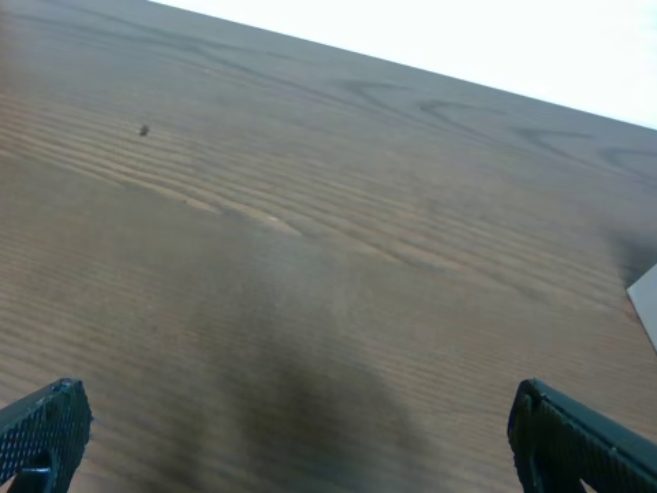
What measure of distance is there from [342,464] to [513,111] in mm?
461

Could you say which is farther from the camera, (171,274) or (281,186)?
(281,186)

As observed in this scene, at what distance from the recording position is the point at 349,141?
1.371ft

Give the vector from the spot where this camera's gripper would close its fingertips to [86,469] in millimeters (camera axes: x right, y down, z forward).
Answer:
(-98, 65, 93)

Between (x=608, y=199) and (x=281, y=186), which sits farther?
(x=608, y=199)

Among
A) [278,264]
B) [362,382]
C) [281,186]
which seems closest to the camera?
[362,382]

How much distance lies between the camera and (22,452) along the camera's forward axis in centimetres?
7.0

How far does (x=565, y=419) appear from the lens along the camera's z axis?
8.0 cm

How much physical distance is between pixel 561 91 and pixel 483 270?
13.94 inches

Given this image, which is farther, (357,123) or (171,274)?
(357,123)

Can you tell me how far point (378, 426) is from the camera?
234mm

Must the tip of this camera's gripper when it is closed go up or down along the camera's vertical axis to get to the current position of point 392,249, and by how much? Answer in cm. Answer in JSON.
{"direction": "up", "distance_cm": 3.1}

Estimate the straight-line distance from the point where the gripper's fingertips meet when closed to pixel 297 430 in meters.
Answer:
0.14

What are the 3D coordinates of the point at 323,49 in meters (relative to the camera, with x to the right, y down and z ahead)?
(-0.007, -0.243, 0.550)

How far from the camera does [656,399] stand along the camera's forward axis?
11.34 inches

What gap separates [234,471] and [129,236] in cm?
16.3

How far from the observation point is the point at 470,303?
30.9cm

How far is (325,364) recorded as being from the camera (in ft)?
0.82

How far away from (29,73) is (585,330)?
0.51 metres

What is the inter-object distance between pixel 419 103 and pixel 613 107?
0.852 ft

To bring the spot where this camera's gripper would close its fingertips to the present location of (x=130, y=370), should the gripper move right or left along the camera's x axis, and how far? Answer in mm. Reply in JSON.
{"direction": "left", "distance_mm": 94}

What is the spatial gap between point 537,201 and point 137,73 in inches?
15.62

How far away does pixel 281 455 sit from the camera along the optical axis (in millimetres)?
213

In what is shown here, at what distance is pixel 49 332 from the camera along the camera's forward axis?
0.23m

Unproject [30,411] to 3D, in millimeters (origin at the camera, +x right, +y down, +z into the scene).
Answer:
(-52, 29, 72)

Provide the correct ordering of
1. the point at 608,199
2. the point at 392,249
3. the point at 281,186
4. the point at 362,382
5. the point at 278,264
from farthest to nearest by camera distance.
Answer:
the point at 608,199, the point at 281,186, the point at 392,249, the point at 278,264, the point at 362,382

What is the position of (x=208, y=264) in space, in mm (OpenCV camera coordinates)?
(-77, 12, 281)
